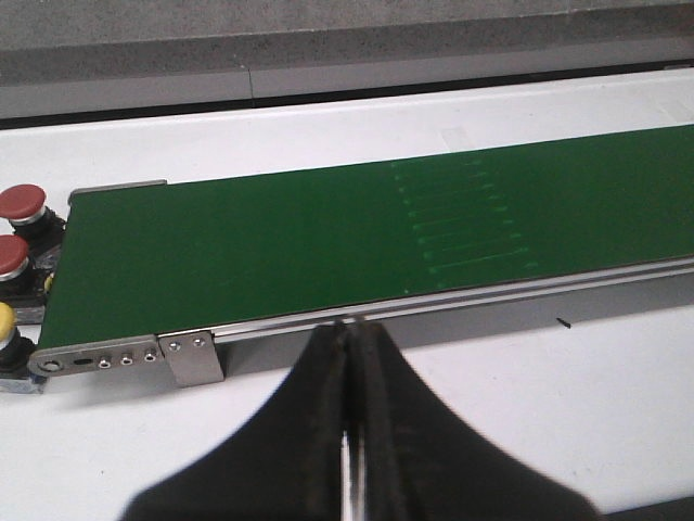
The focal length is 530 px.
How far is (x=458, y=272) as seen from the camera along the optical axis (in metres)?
0.387

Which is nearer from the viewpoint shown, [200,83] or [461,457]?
[461,457]

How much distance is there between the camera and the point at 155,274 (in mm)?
386

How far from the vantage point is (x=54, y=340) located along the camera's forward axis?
348mm

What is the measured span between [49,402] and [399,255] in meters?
0.279

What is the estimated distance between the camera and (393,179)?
0.456 meters

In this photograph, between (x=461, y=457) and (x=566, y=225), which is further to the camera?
(x=566, y=225)

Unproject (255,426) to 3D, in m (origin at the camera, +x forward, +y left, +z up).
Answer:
(0.076, 0.013, -0.027)

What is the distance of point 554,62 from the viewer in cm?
67.1

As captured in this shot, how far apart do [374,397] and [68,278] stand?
1.181 feet

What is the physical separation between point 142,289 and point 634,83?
0.639 metres

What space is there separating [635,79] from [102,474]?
2.376 feet

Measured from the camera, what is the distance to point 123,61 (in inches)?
22.48

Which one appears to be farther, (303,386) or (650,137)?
(650,137)

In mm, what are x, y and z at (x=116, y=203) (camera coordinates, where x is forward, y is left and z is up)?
(434, 187, 27)

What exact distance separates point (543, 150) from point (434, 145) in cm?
14.4

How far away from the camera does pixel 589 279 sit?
1.288ft

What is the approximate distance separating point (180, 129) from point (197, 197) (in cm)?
20.6

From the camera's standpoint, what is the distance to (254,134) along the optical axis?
60.9 centimetres

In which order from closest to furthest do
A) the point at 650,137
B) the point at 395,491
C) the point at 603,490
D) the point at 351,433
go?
the point at 395,491 → the point at 351,433 → the point at 603,490 → the point at 650,137

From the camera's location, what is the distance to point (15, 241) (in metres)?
0.399

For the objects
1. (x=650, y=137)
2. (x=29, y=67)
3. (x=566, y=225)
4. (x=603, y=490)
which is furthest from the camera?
(x=29, y=67)

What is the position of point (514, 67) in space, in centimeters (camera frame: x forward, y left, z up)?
(66.7, -20.8, 21.0)
